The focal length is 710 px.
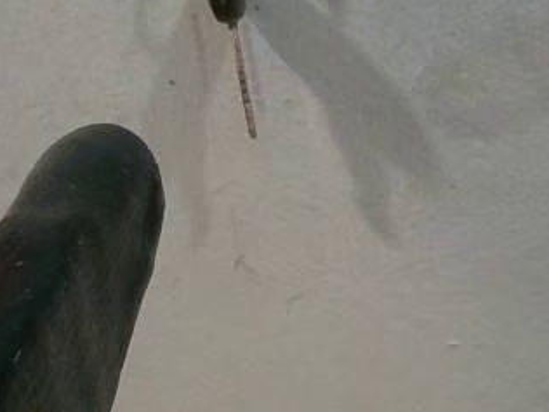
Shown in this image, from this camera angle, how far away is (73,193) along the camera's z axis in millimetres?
82

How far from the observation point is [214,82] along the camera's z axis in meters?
0.278

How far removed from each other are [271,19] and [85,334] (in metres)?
0.203

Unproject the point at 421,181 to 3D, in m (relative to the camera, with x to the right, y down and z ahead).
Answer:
(0.059, -0.010, 0.281)

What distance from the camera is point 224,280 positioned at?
32.7 cm

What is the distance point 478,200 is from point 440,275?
4.0cm

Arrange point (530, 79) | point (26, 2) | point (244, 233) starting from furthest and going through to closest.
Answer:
point (244, 233)
point (26, 2)
point (530, 79)

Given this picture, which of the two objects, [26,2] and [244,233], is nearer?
[26,2]

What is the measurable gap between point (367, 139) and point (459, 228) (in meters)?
0.054

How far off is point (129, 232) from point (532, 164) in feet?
0.701

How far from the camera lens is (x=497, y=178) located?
272 mm

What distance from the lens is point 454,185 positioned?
10.94 inches

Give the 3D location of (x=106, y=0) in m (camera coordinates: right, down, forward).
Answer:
(-0.065, -0.080, 0.271)

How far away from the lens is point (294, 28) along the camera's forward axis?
26.0 cm

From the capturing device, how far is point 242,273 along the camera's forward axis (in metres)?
0.323

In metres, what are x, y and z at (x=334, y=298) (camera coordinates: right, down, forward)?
(0.027, 0.041, 0.319)

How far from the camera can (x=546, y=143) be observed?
0.260 meters

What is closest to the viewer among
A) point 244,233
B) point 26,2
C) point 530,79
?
point 530,79

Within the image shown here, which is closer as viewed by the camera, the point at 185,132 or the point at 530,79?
the point at 530,79

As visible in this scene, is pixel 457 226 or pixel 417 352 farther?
pixel 417 352

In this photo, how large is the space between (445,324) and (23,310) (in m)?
0.268

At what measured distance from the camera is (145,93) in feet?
0.943

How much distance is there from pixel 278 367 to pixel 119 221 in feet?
0.898
